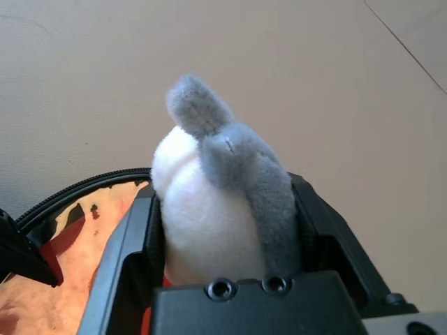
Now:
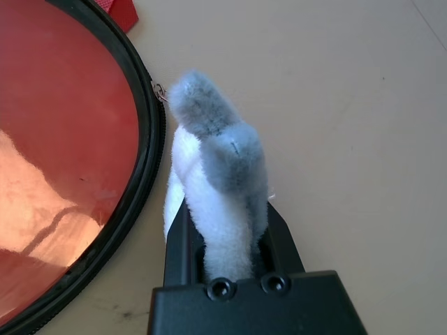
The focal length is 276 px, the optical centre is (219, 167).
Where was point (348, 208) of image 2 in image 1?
out of view
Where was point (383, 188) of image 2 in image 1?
out of view
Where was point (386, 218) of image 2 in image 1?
out of view
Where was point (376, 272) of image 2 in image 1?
out of view
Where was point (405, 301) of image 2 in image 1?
out of view
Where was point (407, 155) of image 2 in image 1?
out of view
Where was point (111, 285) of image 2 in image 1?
out of view
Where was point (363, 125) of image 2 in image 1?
out of view
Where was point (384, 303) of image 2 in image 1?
out of view
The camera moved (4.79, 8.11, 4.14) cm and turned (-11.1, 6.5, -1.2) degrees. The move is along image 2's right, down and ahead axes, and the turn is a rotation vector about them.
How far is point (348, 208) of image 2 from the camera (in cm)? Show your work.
In image 1: out of view, so can't triangulate
Depth: about 20.1 cm
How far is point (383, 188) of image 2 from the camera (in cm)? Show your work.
In image 1: out of view, so can't triangulate
Depth: about 21.2 cm
